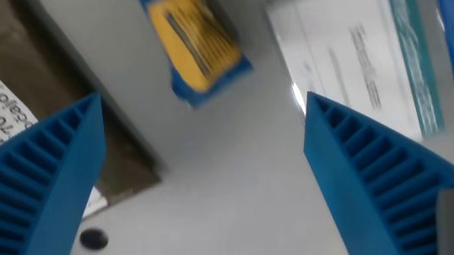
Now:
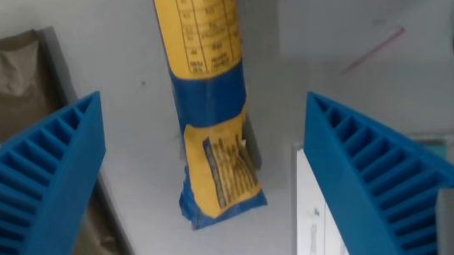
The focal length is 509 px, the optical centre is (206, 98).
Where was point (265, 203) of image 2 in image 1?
[249, 65]
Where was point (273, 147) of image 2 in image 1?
[246, 14]
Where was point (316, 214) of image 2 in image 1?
[308, 70]
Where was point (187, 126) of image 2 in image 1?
[147, 4]
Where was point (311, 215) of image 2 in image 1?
[304, 73]
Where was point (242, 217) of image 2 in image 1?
[242, 93]
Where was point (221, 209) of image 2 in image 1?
[208, 81]
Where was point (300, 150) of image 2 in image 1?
[272, 9]
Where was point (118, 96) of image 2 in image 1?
[89, 10]
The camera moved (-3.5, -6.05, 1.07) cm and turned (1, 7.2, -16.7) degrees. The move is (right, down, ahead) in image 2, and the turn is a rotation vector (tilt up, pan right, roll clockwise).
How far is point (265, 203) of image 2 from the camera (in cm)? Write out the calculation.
Same point in image 1: (249, 65)
Lens distortion: small
Corrected for the turn = (249, 65) rotated by (-1, -7.2, 16.7) degrees = (192, 78)
Parallax in y = 78 - 203 = -125 px
Pixels from centre = 78 - 98 = -20 px
Depth = (focal length * move down - pixels from centre * move ahead) / parallax = (509 * (-6.05) - (-20) * 1.07) / (-125) = (-3079.45 - (-21.4)) / (-125) = -3058.05 / (-125) = 24.5 cm
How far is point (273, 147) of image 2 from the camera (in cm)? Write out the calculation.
Same point in image 1: (246, 14)
Lens distortion: small
Corrected for the turn = (246, 14) rotated by (-1, -7.2, 16.7) degrees = (204, 29)
Parallax in y = 29 - 147 = -118 px
Pixels from centre = 29 - 98 = -69 px
Depth = (focal length * move down - pixels from centre * move ahead) / parallax = (509 * (-6.05) - (-69) * 1.07) / (-118) = (-3079.45 - (-73.83)) / (-118) = -3005.62 / (-118) = 25.5 cm
